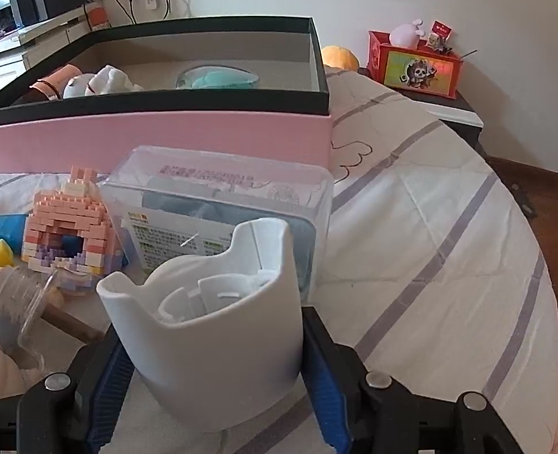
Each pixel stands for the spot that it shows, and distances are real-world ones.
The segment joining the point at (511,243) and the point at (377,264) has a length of 10 centimetres.
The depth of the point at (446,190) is 21 centimetres.
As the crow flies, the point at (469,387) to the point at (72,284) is 18 centimetres.
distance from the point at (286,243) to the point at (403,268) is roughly 10 centimetres
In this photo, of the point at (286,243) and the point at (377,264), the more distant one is the point at (377,264).
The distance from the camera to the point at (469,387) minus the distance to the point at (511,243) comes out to -6 centimetres.
